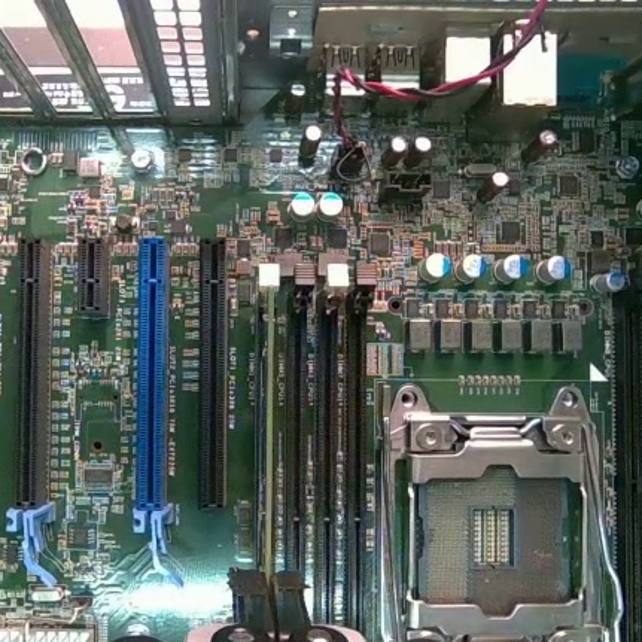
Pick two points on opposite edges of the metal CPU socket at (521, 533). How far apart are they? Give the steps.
True size ≈ 7.5 cm
Opposite edges: (386, 531), (607, 535)
Size in the image = √((607 − 386)² + (535 − 531)²) = 221 px
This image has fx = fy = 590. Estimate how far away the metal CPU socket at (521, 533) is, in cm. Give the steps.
Distance = focal length × true size ÷ size in the image = 590 × 7.5 ÷ 221 = 20.0 cm
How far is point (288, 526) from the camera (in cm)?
20.0
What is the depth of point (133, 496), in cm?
20.1
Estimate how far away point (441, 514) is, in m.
0.199
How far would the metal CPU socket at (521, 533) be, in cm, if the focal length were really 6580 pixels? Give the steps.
Distance = focal length × true size ÷ size in the image = 6580 × 7.5 ÷ 221 = 223.3 cm
